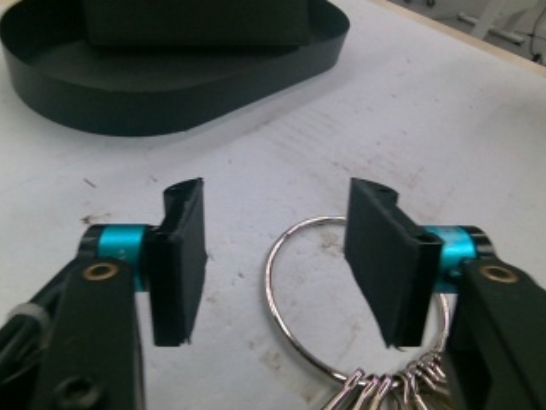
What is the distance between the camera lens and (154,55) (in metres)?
0.283

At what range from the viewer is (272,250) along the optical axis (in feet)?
0.570

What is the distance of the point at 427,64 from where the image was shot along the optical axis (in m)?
0.392

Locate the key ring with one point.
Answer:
[284, 248]

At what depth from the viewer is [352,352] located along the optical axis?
0.497 feet

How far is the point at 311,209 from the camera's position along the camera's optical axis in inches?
8.03

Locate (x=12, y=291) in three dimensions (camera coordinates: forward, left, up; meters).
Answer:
(0.134, 0.100, -0.033)

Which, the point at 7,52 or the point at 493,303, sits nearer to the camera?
the point at 493,303

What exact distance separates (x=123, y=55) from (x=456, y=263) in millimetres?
274

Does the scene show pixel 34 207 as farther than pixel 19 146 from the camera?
No

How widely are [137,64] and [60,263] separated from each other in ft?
0.582

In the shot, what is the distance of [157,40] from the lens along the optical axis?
0.276 m

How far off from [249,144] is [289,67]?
0.081 metres

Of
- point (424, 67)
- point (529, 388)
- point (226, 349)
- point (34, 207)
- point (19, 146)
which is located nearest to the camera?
point (529, 388)

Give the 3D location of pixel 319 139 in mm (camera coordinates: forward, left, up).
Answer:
(253, -31, 44)

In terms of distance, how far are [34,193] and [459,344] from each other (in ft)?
0.589

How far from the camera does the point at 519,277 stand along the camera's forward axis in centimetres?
7.3

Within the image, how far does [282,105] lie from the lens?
10.74 inches
